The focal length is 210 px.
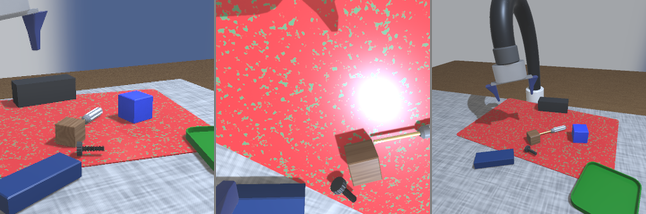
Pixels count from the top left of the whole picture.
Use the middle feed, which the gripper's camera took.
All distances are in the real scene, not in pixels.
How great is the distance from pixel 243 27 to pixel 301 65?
0.056 metres

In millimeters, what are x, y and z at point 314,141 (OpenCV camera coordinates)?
(-9, 36, 232)

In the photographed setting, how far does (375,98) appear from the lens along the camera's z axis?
0.693 feet

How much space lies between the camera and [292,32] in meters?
0.180

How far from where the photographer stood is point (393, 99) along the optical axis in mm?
213

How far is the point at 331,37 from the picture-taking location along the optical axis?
18.3 cm

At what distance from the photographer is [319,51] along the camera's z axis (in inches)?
7.41

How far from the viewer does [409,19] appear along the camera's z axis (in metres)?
0.177

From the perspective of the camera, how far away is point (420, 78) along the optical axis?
0.664 feet

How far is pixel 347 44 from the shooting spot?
186 millimetres

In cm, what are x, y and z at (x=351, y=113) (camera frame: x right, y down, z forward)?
(3.0, 0.6, 21.8)

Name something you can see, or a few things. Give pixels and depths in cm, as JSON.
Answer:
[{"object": "bolt", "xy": [340, 187], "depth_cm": 24.0}, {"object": "block", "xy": [269, 203], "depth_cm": 24.1}, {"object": "cube", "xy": [363, 162], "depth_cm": 20.8}]
